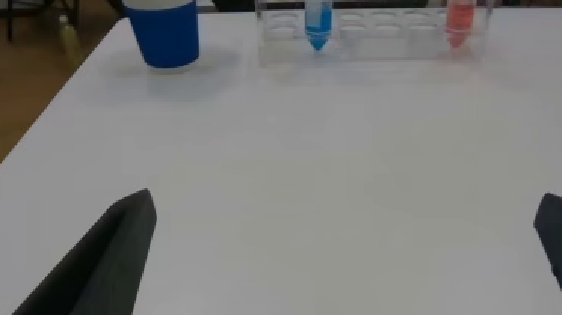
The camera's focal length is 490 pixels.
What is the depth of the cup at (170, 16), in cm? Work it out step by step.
True span ≈ 6.4 cm
Edge pixels: (129, 18), (197, 15)
Apparent span = √((197 - 129)² + (18 - 15)²) = 68 px
Distance from the camera = focal length × true span / apparent span = 490 × 6.4 / 68 = 46.1 cm
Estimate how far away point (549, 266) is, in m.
0.299
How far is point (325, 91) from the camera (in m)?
0.471
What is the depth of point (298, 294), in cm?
28.6
